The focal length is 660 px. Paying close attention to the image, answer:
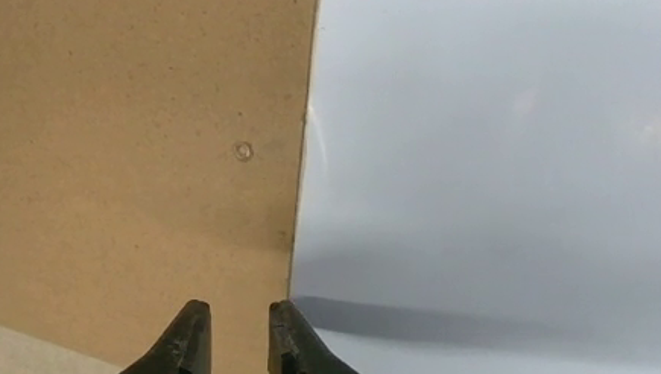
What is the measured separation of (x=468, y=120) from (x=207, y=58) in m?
0.059

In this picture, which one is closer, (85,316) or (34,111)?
(34,111)

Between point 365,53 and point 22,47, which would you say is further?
point 22,47

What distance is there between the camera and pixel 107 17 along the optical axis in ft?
0.503

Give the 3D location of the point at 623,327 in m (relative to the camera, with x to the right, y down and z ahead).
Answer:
(0.063, 0.031, 0.148)

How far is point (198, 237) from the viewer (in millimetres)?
173

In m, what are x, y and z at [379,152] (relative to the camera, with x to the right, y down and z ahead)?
(0.010, -0.007, 0.146)

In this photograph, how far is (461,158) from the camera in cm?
14.3

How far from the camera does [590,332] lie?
5.93 inches

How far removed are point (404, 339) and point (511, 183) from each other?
0.047 metres

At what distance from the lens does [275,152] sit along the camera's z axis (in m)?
0.156

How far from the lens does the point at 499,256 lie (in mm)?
149

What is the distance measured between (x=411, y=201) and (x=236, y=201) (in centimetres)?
4.4

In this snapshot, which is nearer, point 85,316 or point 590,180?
point 590,180

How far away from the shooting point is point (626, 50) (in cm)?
12.8

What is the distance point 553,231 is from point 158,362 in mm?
87

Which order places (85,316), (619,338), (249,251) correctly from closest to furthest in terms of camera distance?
(619,338) → (249,251) → (85,316)

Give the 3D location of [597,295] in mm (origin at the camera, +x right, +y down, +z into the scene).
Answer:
(56, 23, 147)

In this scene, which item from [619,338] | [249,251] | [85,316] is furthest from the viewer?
[85,316]

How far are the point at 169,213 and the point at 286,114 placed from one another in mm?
45

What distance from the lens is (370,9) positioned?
0.134 meters

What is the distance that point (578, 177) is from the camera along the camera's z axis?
0.139m

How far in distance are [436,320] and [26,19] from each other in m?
0.124
